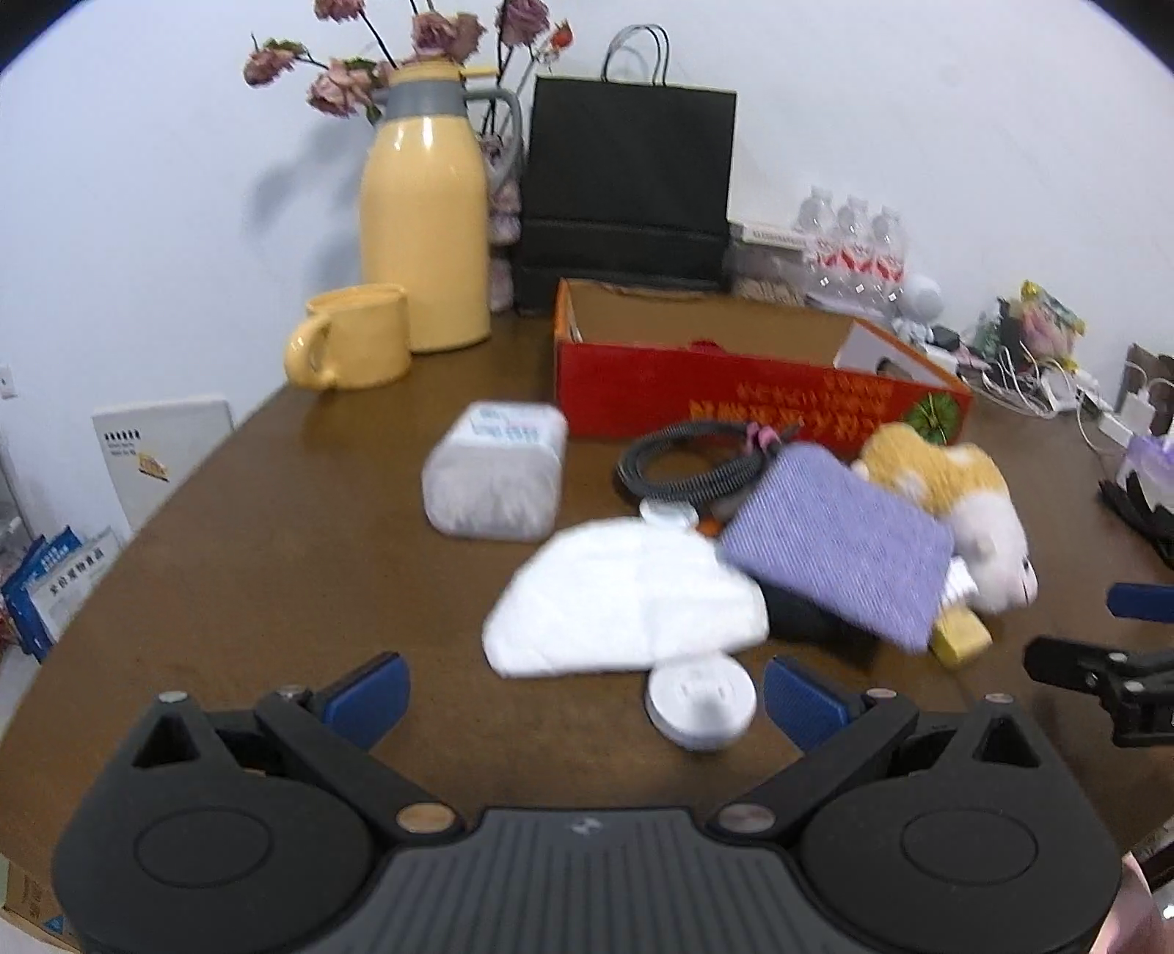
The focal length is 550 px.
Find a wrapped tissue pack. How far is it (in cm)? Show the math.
Pixel: (500, 470)
Endpoints: (423, 465), (562, 475)
Apparent span = √((562 - 423)² + (475 - 465)²) = 139 px
Real span ≈ 6.8 cm
Depth = focal length × real span / apparent span = 550 × 6.8 / 139 = 26.9 cm
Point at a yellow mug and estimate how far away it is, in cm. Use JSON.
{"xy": [353, 338], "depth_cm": 41.1}
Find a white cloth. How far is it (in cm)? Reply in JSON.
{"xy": [624, 595], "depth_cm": 21.8}
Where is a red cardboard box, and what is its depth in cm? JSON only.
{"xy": [742, 393], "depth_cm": 34.2}
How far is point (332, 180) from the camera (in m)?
0.621
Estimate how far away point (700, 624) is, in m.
0.207
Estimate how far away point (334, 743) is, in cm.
7.6
